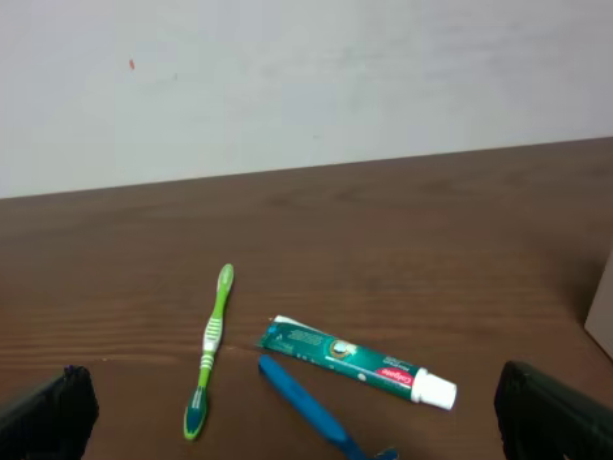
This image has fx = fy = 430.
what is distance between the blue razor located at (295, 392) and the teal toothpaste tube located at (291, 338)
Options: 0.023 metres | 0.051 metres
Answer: 0.051 metres
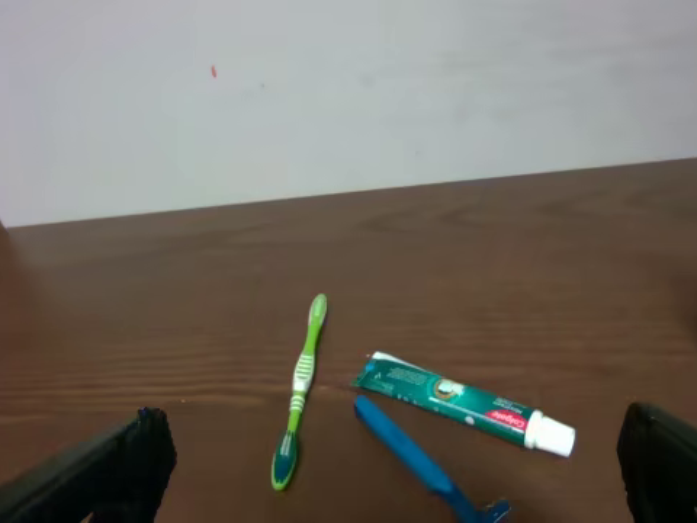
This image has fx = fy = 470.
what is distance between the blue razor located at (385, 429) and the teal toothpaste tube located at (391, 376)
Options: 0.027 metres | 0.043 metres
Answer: 0.043 metres
